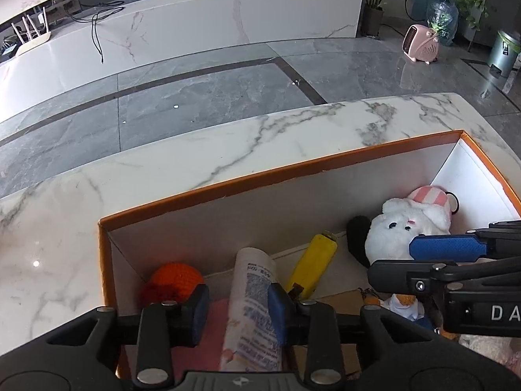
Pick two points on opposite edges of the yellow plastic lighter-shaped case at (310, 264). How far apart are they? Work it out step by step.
Actual span ≈ 1.9 cm
Edges: (300, 259), (324, 273)
Span in pixels = √((324 - 300)² + (273 - 259)²) = 28 px
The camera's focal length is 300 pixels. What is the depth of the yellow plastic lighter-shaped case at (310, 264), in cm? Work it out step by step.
Depth = focal length · actual span / span in pixels = 300 · 1.9 / 28 = 20.4 cm
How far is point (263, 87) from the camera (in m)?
1.073
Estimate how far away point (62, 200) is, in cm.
29.5
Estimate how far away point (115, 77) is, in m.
1.182
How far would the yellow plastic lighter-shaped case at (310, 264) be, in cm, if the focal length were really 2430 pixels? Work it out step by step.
Depth = focal length · actual span / span in pixels = 2430 · 1.9 / 28 = 164.9 cm
